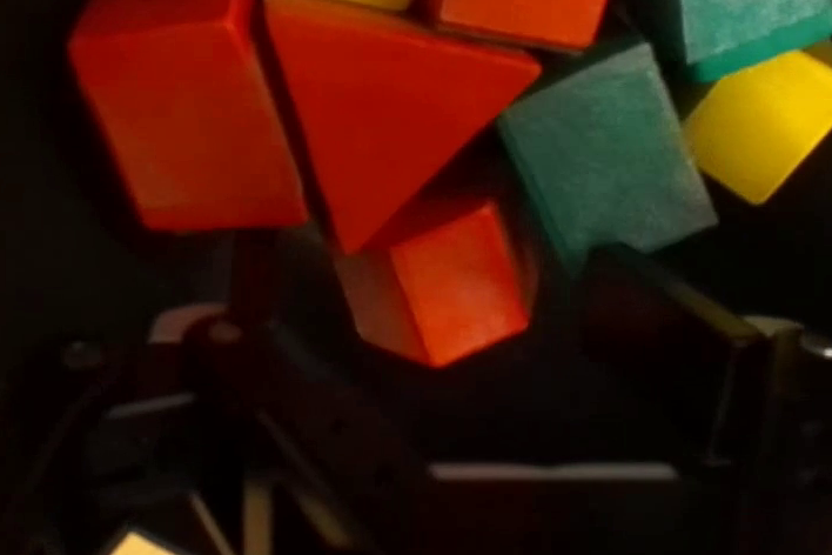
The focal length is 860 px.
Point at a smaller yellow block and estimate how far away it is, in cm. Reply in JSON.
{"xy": [770, 121], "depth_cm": 14.7}
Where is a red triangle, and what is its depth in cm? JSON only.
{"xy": [388, 102], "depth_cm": 13.5}
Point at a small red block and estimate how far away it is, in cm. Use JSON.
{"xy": [458, 286], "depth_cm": 15.1}
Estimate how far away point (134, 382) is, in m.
0.11
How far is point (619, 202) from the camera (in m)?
0.15
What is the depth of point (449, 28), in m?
0.13
